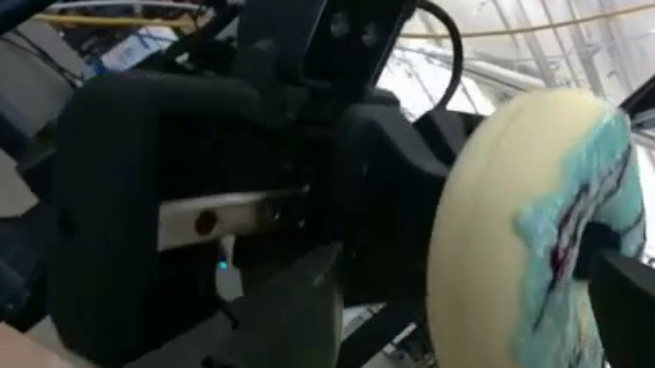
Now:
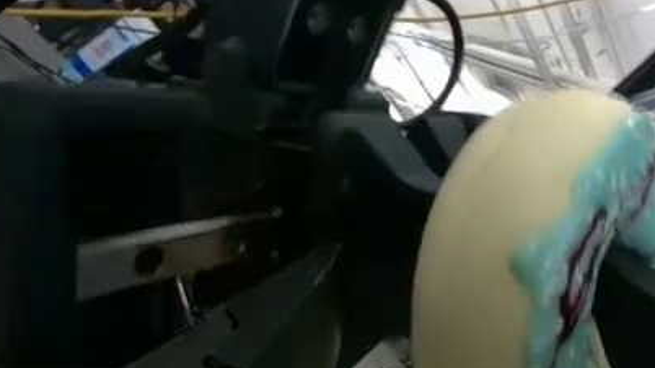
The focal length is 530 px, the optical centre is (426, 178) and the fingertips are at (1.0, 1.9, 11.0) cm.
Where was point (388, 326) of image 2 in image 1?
[402, 289]
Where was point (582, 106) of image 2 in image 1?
[571, 101]
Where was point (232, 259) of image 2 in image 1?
[266, 227]
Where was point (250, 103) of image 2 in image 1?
[284, 95]
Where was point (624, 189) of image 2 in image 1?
[603, 171]
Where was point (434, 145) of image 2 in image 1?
[440, 139]
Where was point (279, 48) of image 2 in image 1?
[305, 49]
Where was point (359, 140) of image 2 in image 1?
[378, 130]
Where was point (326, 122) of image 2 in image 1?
[351, 112]
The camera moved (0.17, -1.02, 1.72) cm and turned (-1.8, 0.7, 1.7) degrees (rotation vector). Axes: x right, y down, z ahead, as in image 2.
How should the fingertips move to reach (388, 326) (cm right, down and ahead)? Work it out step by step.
In image 1: (402, 289)
Lens distortion: small
Corrected for the turn = (402, 289) rotated by (1.8, -0.7, -1.7) degrees = (399, 273)
Parallax in y = 273 − 326 = -53 px
Pixels from centre = 273 − 178 = 95 px
Depth = (focal length × move down − pixels from centre × move ahead) ÷ parallax = (530 × (-1.02) − 95 × 1.72) ÷ (-53) = (-540.6 − 163.4) ÷ (-53) = -704 ÷ (-53) = 13.3 cm
Right of the camera = (x − centre x) × depth ÷ focal length = (388 − 426) × 13.3 ÷ 530 = -1.0 cm
Down from the camera = (y − centre y) × depth ÷ focal length = (326 − 178) × 13.3 ÷ 530 = 3.7 cm
Offset = (right, down, depth) − fingertips = (-1.0, 3.7, 13.3) − (1.0, 1.9, 11.0) = (-2.0, 1.8, 2.3) cm
Between the fingers? no
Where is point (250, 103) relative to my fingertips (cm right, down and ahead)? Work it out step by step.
In image 1: (284, 95)
Lens distortion: small
Corrected for the turn = (284, 95) rotated by (1.8, -0.7, -1.7) degrees = (274, 82)
Parallax in x = 274 − 250 = 24 px
Pixels from centre = 274 − 426 = -152 px
Depth = (focal length × move right − pixels from centre × move ahead) ÷ parallax = (530 × 0.17 − (-152) × 1.72) ÷ 24 = (90.1 − (-261.44)) ÷ 24 = 351.54 ÷ 24 = 14.6 cm
Right of the camera = (x − centre x) × depth ÷ focal length = (250 − 426) × 14.6 ÷ 530 = -4.8 cm
Down from the camera = (y − centre y) × depth ÷ focal length = (103 − 178) × 14.6 ÷ 530 = -2.1 cm
Offset = (right, down, depth) − fingertips = (-4.8, -2.1, 14.6) − (1.0, 1.9, 11.0) = (-5.8, -4.0, 3.6) cm
Between the fingers? no
